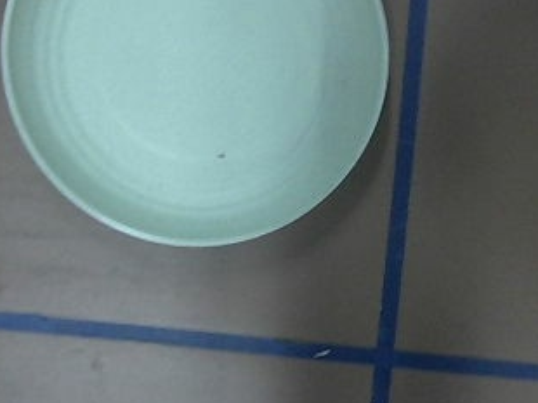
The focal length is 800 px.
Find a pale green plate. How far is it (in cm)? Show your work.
Location: (195, 51)
Edges: (2, 52), (387, 52)
Size in the image = 387 - 2 = 385 px
Physical size ≈ 20.2 cm
Distance = focal length * physical size / size in the image = 800 * 20.2 / 385 = 42.0 cm
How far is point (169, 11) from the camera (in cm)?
43.9
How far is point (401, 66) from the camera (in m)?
0.443
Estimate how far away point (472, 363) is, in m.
0.451
